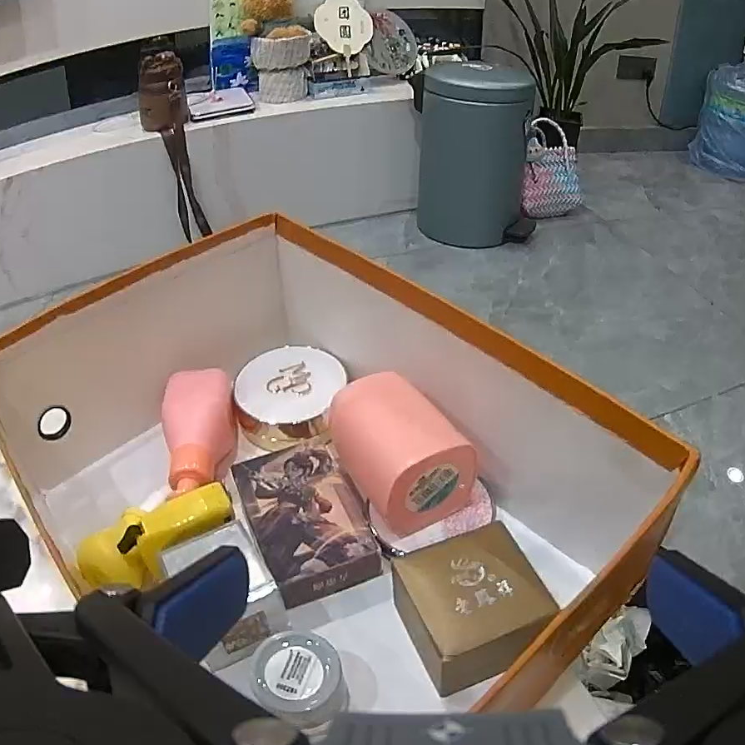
What camera-frame translation would place the white lid seen at (299, 677) exactly where the pink cylinder tub seen at (401, 454) is (left/right, up/down, forward/back)? (in centimetres) 4.0 centimetres right, 9.0 centimetres up, 5.3 centimetres forward.
Pick the pink plastic bottle as your reference: is the gold square box seen at (473, 615) to the left or to the right in the frame? Right.
Seen from the wrist camera, is moving the round white-and-gold compact toward the gold square box seen at (473, 615) a move to the right or to the left? Right.
Would a person carrying the flat illustrated card box seen at (307, 521) over to the gold square box seen at (473, 615) have to move it toward the right or the left side of the photo? Right.
In camera depth, does carrying the gold square box seen at (473, 615) to the round white-and-gold compact take it farther from the lens or closer to the lens? Farther.
Which vertical direction in the frame gets the gold square box seen at (473, 615) over to the pink plastic bottle? Up.
